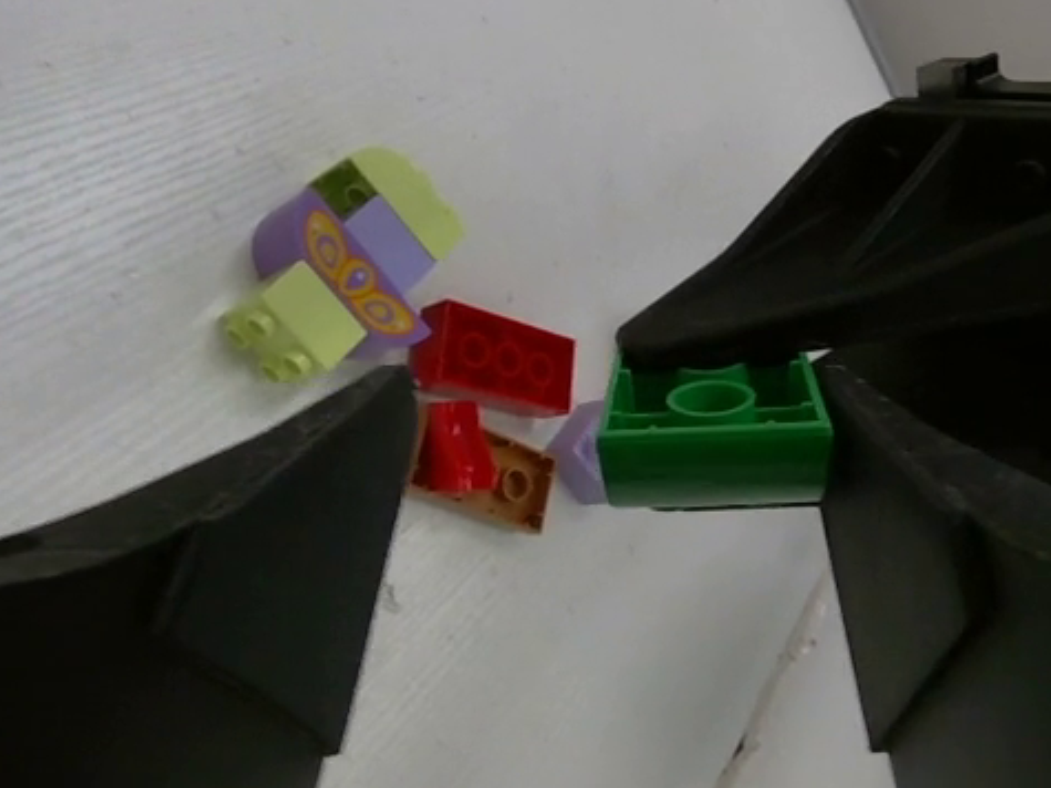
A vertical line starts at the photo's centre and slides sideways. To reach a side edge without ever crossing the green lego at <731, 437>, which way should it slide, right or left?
left
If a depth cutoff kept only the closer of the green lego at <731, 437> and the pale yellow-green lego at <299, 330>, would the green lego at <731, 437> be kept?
yes
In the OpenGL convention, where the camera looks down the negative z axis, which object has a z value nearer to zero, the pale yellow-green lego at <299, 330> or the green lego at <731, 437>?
the green lego
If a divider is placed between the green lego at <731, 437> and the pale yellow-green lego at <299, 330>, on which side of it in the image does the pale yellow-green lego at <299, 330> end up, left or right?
left
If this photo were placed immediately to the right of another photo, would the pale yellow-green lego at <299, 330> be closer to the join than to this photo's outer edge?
yes
